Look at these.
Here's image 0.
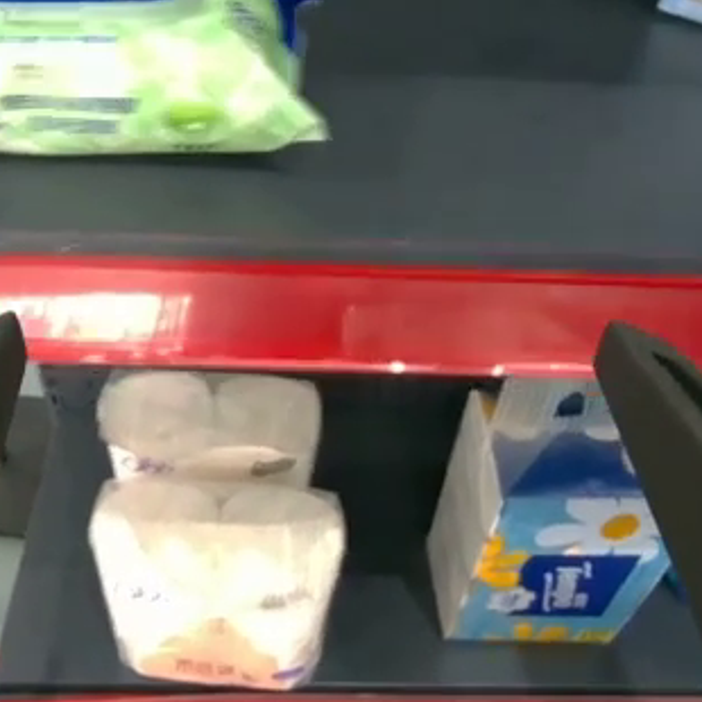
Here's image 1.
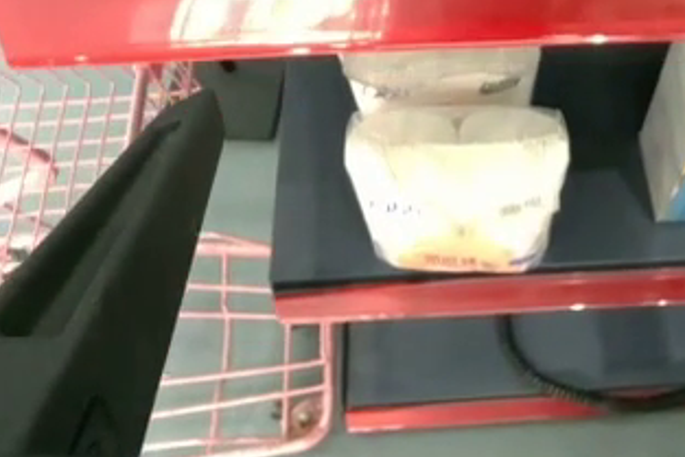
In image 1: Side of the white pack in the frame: right.
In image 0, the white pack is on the left.
